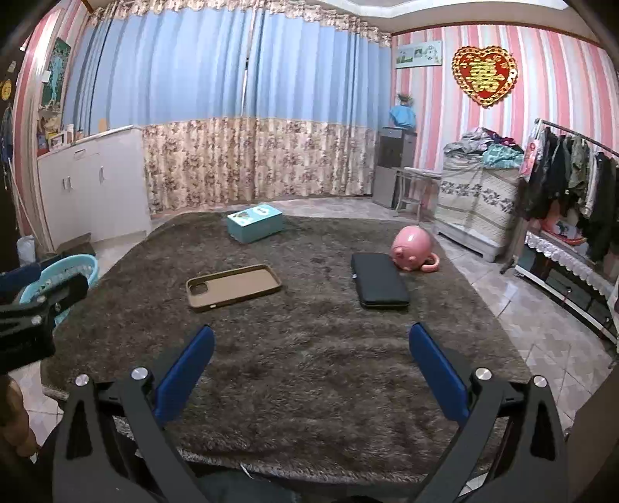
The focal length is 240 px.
* **depth at the covered bed located at x=480, y=201:** 1.61 meters.
* **distance camera to point x=156, y=119:** 1.64 meters.
* **nearest pick (point x=356, y=124, the phone case located at x=234, y=286):** The phone case located at x=234, y=286.
* **depth to point x=325, y=101:** 2.34 meters.
* **nearer to lens (point x=223, y=165 / point x=483, y=260):** Point x=483, y=260.
* **camera range to point x=359, y=79:** 2.33 meters.
